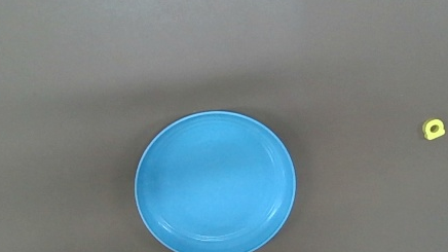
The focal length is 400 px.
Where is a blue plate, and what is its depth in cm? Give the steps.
Position in the image: (216, 173)
Edge pixels: (136, 185), (295, 185)
Size in the image = 295 - 136 = 159 px
Actual size: about 19.7 cm
Distance = focal length * actual size / size in the image = 400 * 19.7 / 159 = 49.6 cm
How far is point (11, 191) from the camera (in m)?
0.502
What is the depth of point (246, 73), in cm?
48.1
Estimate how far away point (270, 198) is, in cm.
51.7
